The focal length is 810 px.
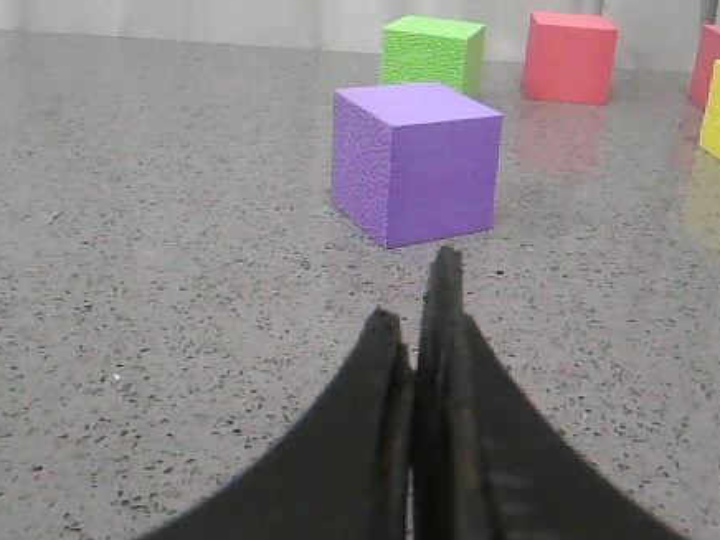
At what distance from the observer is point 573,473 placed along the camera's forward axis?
7.5 centimetres

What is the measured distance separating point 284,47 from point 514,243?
428 millimetres

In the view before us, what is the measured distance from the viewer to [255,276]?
34.2 cm

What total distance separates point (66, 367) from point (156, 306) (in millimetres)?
45

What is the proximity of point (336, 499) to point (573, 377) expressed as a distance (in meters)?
0.23

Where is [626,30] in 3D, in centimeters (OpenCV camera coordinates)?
(24.5, -22.0, 71.4)

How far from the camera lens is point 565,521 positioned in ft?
0.22

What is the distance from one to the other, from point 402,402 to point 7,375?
0.21 metres

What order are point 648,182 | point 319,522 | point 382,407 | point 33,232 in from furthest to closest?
1. point 648,182
2. point 33,232
3. point 382,407
4. point 319,522

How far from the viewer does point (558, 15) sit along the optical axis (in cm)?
61.7

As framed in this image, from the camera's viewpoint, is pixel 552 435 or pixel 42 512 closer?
pixel 552 435

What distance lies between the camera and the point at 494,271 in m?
0.35

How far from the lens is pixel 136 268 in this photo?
346 millimetres

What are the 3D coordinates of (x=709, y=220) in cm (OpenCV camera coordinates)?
(18.3, -2.5, 41.3)

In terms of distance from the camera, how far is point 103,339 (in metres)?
0.30

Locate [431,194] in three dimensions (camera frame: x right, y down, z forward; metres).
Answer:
(0.033, -0.034, 0.366)

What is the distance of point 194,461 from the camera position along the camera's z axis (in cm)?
24.3

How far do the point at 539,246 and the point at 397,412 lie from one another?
29.0cm

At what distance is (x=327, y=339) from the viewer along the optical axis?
0.30 metres

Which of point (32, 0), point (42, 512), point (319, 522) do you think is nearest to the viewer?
point (319, 522)

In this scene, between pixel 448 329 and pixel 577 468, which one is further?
pixel 448 329

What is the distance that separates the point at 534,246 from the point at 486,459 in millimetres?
311

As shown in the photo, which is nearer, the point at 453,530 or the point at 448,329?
the point at 453,530
